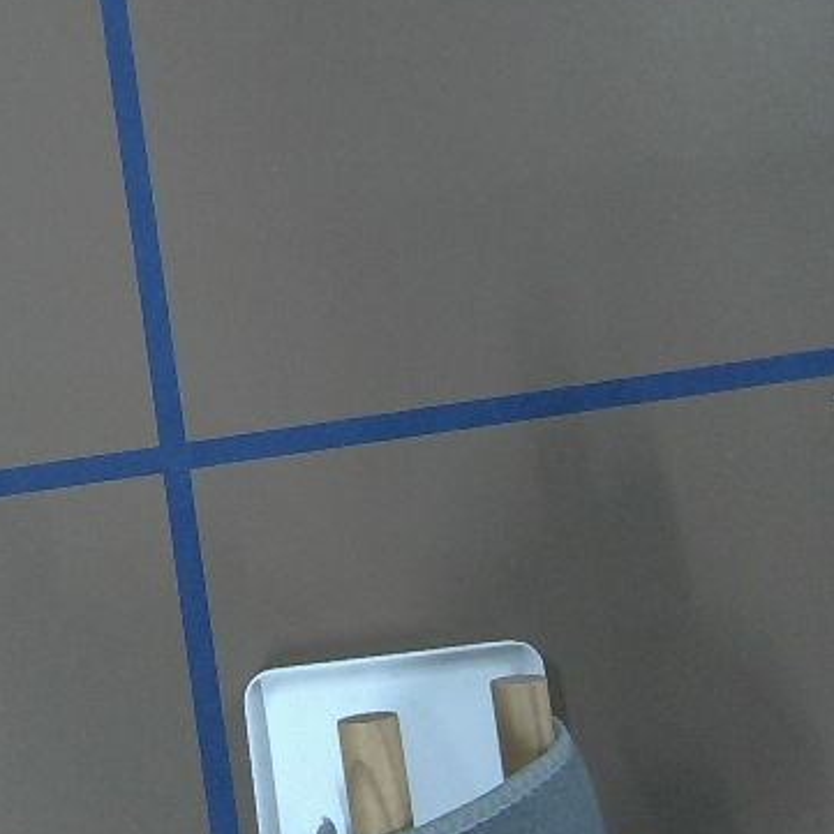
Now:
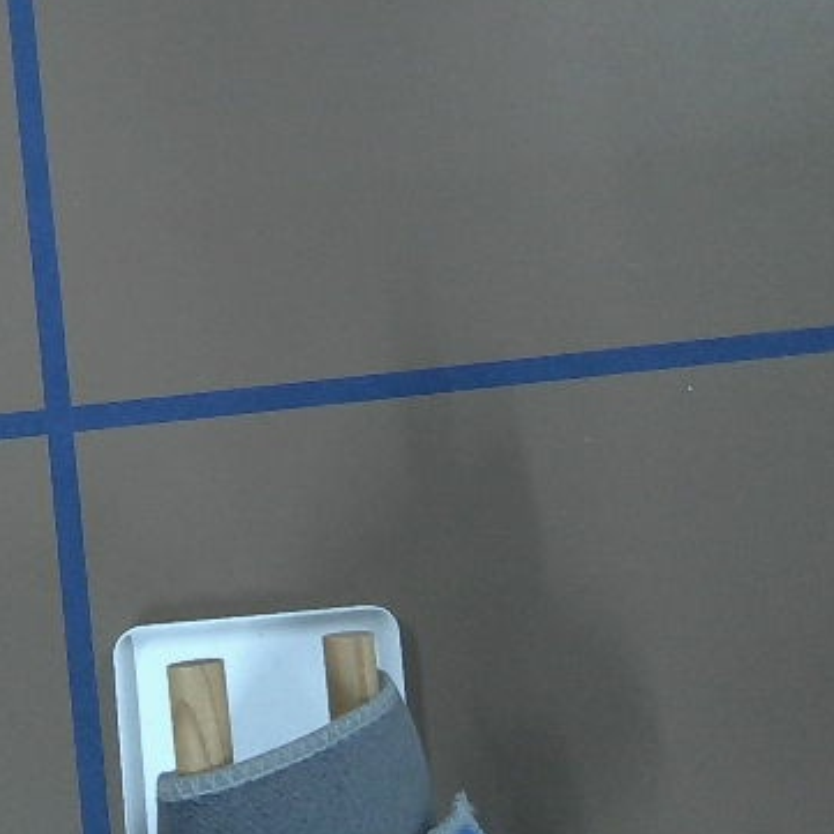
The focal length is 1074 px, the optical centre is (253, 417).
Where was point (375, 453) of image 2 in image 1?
[506, 480]
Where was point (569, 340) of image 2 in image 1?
[706, 353]
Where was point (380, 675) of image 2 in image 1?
[553, 722]
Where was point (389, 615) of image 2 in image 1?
[531, 650]
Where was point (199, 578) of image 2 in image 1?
[328, 617]
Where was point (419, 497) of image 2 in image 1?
[555, 524]
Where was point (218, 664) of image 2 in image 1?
[393, 719]
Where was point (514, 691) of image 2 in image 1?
[666, 726]
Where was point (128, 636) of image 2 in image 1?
[257, 681]
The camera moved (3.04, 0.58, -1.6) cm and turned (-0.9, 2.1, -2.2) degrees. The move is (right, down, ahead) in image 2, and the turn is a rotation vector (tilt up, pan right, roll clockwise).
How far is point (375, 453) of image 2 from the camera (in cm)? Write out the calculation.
In image 1: (506, 480)
Lens distortion: small
With the camera's turn undone = (506, 480) rotated by (0.9, -2.1, 2.2) degrees = (462, 471)
Parallax in x = 462 − 375 = 87 px
Pixels from centre = 462 − 253 = 209 px
Depth = (focal length × move right − pixels from centre × move ahead) ÷ parallax = (1074 × 3.04 − 209 × (-1.6)) ÷ 87 = (3264.96 − (-334.4)) ÷ 87 = 3599.36 ÷ 87 = 41.4 cm
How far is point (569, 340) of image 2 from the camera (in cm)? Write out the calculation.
In image 1: (706, 353)
Lens distortion: small
With the camera's turn undone = (706, 353) rotated by (0.9, -2.1, 2.2) degrees = (663, 354)
Parallax in x = 663 − 569 = 94 px
Pixels from centre = 663 − 253 = 410 px
Depth = (focal length × move right − pixels from centre × move ahead) ÷ parallax = (1074 × 3.04 − 410 × (-1.6)) ÷ 94 = (3264.96 − (-656)) ÷ 94 = 3920.96 ÷ 94 = 41.7 cm
